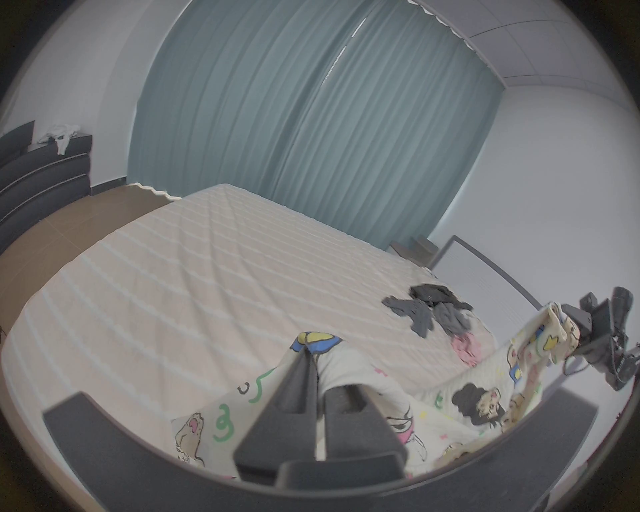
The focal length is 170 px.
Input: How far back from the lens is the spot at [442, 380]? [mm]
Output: 434 millimetres, roughly.
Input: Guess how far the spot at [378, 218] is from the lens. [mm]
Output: About 1595 millimetres.
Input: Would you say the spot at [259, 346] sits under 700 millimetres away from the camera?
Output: Yep
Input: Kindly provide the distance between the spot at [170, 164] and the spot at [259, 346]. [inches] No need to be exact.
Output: approx 73 inches
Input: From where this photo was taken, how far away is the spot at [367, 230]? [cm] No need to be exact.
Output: Close to 164 centimetres.
